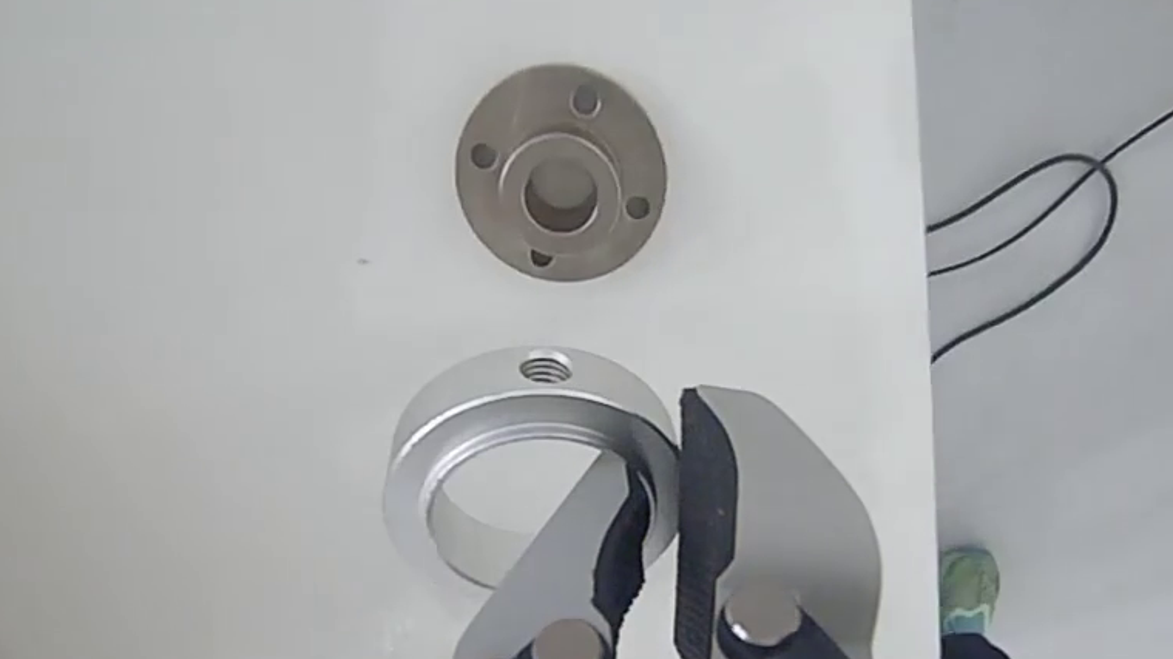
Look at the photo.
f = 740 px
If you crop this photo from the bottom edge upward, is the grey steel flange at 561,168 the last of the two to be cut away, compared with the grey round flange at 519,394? Yes
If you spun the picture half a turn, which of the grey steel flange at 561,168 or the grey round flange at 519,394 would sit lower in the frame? The grey steel flange
